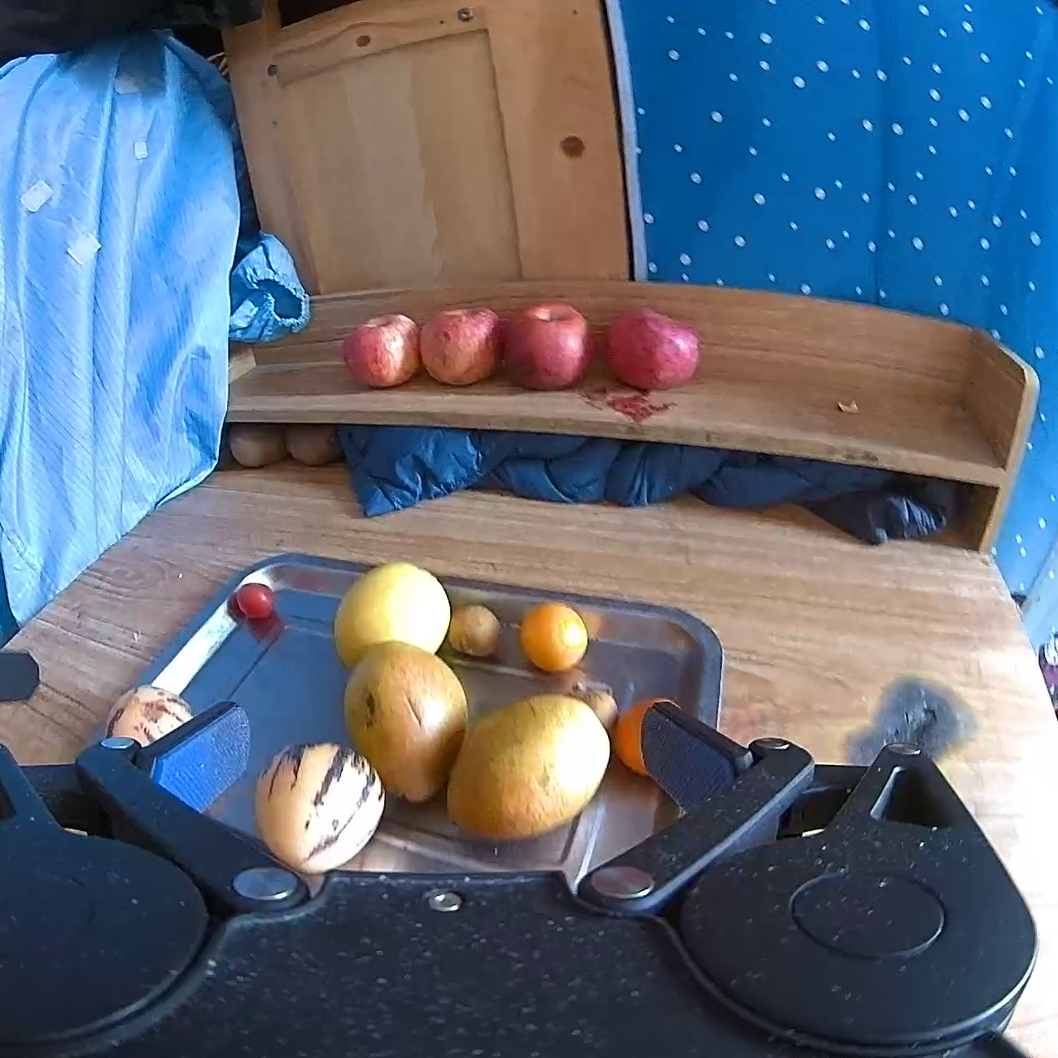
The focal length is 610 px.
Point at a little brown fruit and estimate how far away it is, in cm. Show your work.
Location: (475, 629)
Opposite edges: (470, 657), (479, 603)
Apparent size = sqrt((479 - 470)**2 + (657 - 603)**2) = 55 px
True size ~ 2.9 cm
Distance = focal length * true size / apparent size = 610 * 2.9 / 55 = 32.2 cm
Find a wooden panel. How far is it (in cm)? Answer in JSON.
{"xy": [422, 155], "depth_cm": 42.7}
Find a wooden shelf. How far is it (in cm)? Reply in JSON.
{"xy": [805, 408], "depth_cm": 36.2}
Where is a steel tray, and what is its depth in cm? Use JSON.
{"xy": [683, 644], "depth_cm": 29.5}
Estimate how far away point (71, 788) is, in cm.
7.5
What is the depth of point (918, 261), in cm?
30.8
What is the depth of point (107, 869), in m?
0.05
